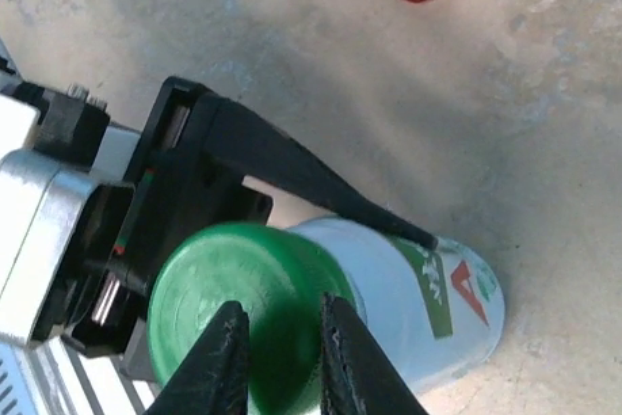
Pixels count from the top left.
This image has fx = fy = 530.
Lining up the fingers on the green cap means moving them 0.003 meters to the left and 0.008 meters up.
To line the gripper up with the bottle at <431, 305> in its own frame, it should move 0.041 meters to the right and 0.035 meters down.
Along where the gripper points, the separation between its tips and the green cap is 0.007 meters.
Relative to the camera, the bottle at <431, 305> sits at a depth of 0.148 meters.
